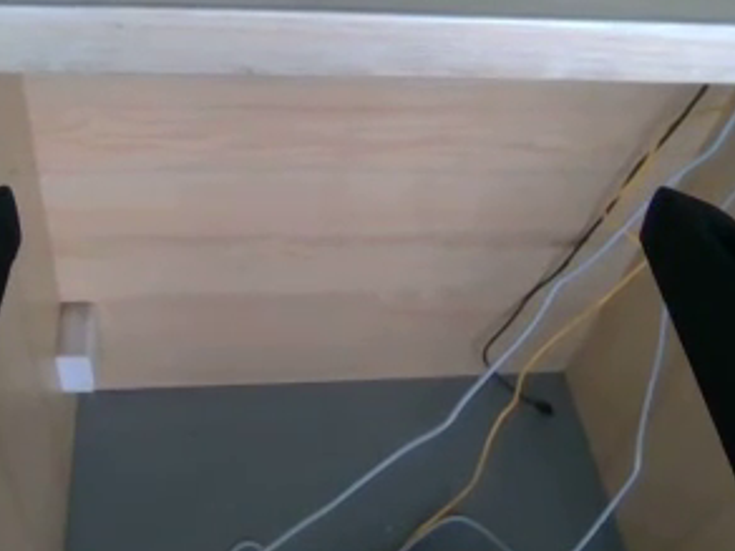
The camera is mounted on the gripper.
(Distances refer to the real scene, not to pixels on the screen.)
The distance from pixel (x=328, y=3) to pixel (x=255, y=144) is 25.5in.
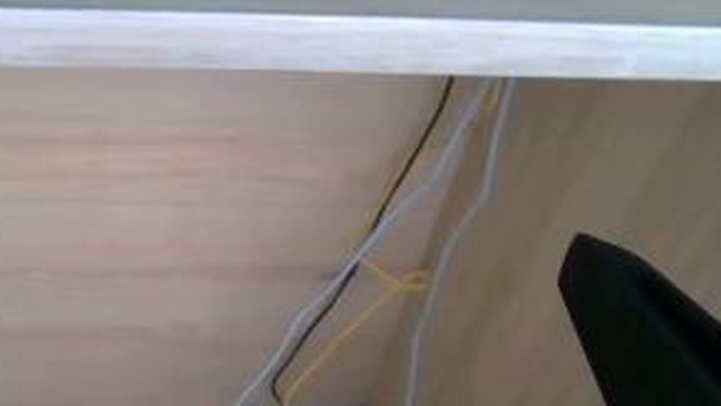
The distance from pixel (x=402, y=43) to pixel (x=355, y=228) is 28.4in.
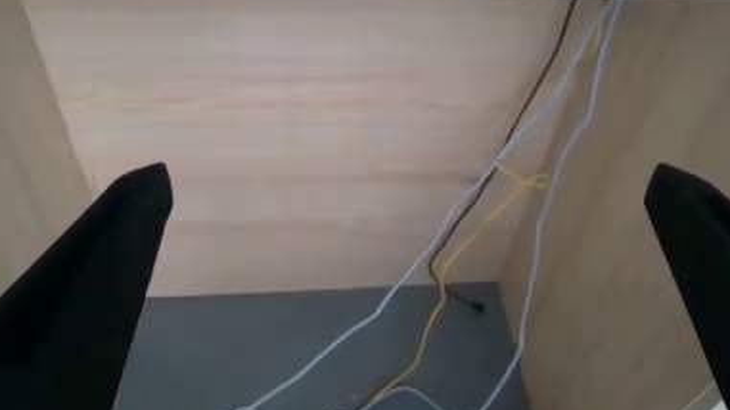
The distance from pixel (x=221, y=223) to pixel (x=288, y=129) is 9.2in.
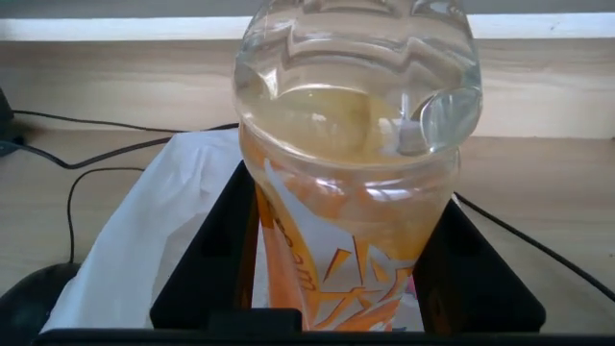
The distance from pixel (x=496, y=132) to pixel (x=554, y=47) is 4.5in.
